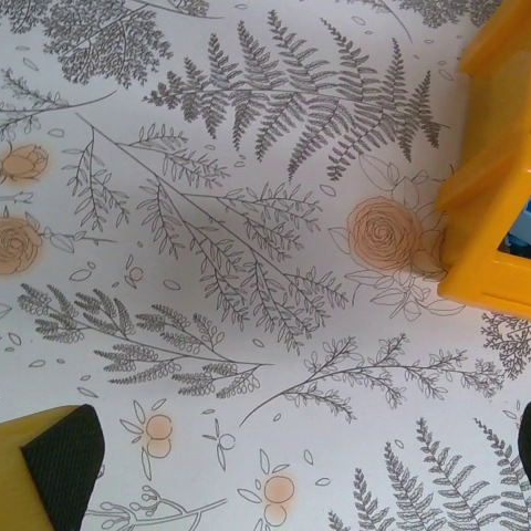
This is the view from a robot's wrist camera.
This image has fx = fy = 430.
Is the orange bin seen at (512, 61) left or right of the gripper, and by how much in centimeters? Answer: 9.4 cm right
How far must the end effector move forward until its tips are level with the orange bin seen at (512, 61) in centimeters? Answer: 14.6 cm
